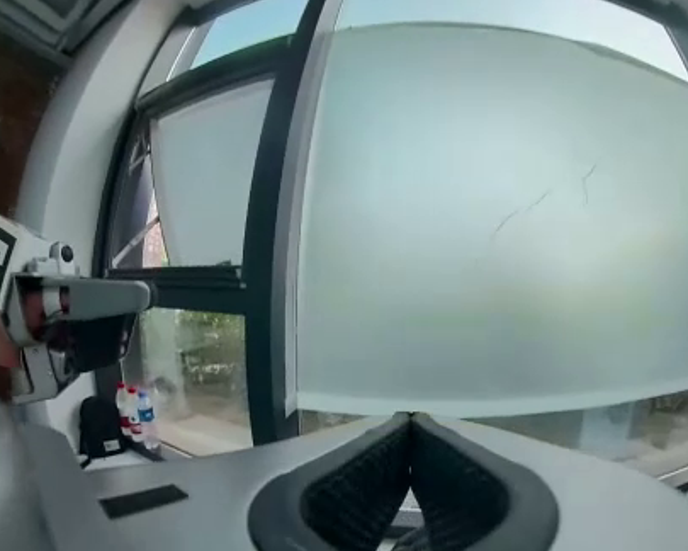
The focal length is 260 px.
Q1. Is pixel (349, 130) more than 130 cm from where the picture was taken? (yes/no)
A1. No

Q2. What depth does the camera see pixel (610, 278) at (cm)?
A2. Roughly 45.3 cm

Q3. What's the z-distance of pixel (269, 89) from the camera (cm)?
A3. Roughly 81.0 cm

